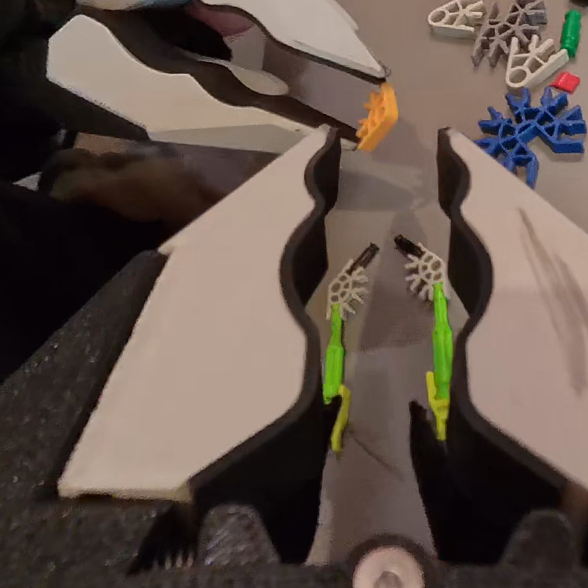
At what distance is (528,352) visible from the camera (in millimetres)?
76

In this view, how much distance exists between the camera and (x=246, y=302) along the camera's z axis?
0.293ft

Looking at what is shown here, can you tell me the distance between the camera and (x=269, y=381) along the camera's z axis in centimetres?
7.8

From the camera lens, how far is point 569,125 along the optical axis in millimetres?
181

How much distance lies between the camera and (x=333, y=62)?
14.6 centimetres

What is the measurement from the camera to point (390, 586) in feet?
0.19

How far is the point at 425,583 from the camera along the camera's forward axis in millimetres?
55
